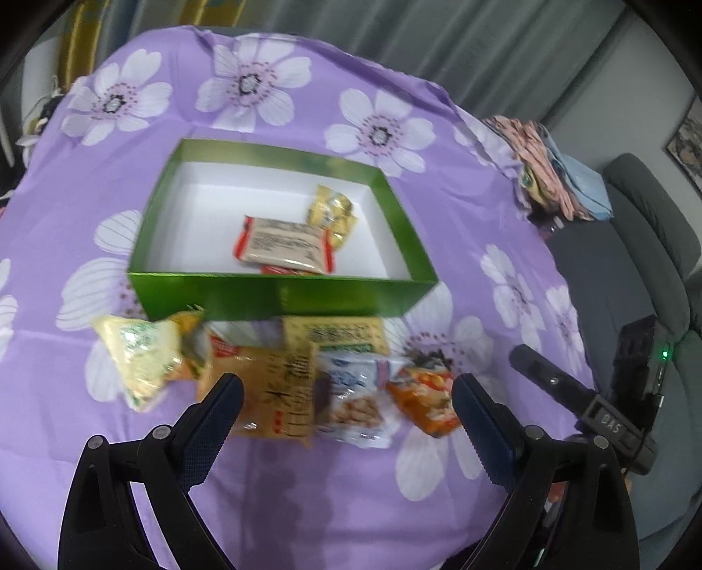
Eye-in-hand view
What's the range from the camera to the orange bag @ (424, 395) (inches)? 8.5
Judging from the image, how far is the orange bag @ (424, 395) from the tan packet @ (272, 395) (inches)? 5.0
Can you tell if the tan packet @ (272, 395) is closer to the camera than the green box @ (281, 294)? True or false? True.
